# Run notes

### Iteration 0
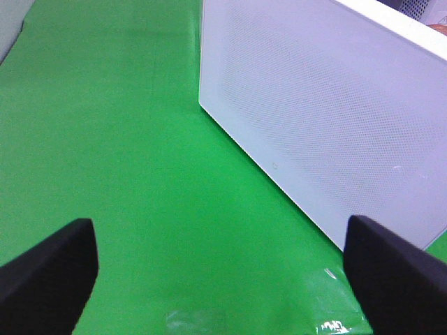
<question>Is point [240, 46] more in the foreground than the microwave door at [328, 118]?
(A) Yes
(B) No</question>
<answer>B</answer>
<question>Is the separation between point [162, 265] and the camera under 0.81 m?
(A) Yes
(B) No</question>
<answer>A</answer>
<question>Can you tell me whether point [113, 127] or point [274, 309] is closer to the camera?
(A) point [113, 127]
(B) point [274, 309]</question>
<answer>B</answer>
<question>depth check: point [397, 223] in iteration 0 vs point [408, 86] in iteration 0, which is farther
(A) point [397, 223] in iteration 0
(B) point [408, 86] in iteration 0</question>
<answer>A</answer>

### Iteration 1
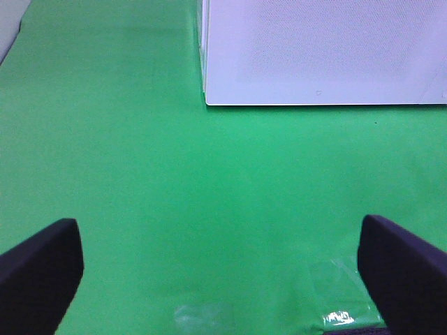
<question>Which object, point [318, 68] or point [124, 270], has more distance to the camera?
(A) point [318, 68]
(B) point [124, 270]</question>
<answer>A</answer>
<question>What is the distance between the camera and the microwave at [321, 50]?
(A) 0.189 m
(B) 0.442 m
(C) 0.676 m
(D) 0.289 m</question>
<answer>B</answer>
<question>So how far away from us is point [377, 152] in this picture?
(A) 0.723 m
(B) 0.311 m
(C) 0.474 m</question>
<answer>C</answer>

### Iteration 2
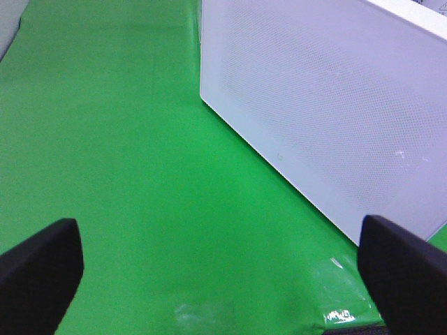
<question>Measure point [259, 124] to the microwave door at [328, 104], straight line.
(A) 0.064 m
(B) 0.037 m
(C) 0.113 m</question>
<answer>C</answer>
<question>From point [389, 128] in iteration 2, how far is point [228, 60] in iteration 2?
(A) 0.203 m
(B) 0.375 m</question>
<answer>A</answer>
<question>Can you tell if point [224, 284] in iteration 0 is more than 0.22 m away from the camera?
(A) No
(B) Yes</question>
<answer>B</answer>

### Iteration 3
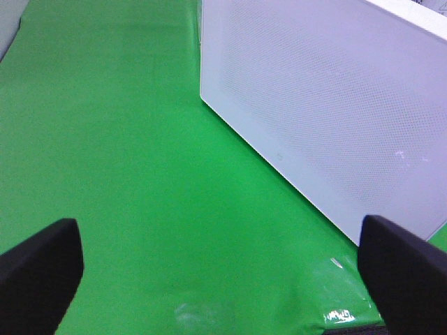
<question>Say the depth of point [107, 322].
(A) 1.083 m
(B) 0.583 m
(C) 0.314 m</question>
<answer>C</answer>
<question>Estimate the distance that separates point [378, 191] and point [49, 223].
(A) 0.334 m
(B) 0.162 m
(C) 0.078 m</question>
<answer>A</answer>
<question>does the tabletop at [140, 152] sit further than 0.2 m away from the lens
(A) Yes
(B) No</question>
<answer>A</answer>
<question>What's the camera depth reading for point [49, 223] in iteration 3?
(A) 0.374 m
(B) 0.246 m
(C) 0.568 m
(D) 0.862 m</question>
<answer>A</answer>
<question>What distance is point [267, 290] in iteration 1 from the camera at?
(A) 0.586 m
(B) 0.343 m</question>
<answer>B</answer>
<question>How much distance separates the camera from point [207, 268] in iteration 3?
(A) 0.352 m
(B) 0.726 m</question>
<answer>A</answer>
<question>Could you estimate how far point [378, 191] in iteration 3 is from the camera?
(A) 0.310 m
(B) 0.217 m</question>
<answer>A</answer>
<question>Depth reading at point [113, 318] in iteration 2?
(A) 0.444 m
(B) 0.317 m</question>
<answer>B</answer>
